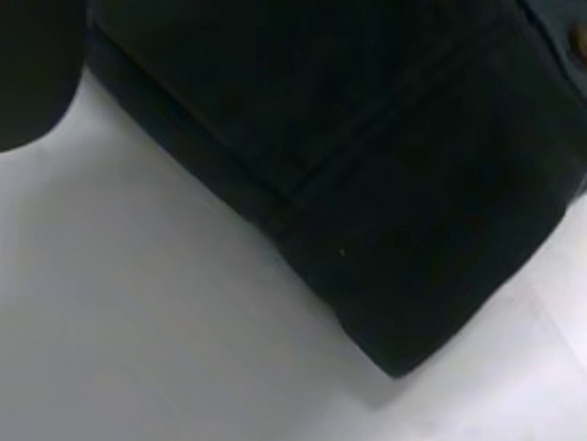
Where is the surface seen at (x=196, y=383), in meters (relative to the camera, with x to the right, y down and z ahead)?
(-0.017, 0.029, 0.159)

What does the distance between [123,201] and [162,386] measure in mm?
37

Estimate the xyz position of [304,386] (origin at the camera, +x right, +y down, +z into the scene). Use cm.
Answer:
(0.2, 3.1, 16.7)

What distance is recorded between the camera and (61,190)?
0.166m

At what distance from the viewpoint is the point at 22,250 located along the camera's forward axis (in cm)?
15.7

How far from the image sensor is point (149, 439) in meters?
0.150

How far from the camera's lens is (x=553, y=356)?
200 mm

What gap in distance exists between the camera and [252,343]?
0.167m

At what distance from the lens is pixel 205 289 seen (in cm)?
16.8

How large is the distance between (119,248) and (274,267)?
3.2 cm

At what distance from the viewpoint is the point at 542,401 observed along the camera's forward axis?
192mm

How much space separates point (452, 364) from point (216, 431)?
57 millimetres

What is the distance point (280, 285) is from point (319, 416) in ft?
0.088

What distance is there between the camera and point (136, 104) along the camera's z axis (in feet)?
0.581
